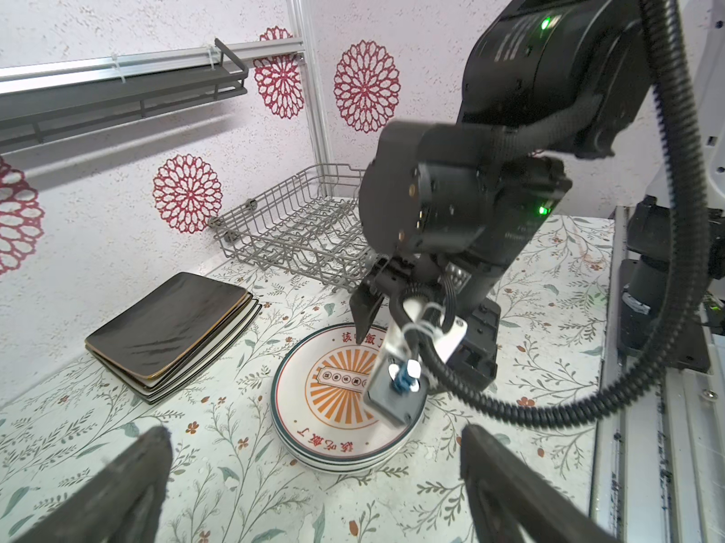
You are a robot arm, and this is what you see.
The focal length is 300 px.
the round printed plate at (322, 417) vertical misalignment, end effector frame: 21 centimeters down.
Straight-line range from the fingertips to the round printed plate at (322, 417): 28 centimeters.
